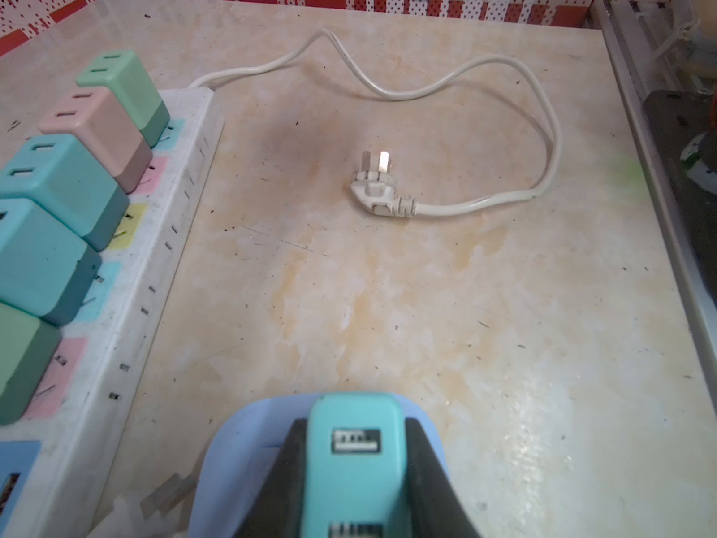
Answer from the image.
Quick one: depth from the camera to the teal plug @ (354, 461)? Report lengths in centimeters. 7.4 cm
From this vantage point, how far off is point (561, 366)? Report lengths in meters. 0.163 m
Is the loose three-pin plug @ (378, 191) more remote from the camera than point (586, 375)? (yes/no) Yes
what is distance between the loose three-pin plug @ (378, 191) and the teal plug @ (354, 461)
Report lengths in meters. 0.158 m
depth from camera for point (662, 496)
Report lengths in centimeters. 13.4 cm
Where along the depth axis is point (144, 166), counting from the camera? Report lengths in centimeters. 20.4 cm
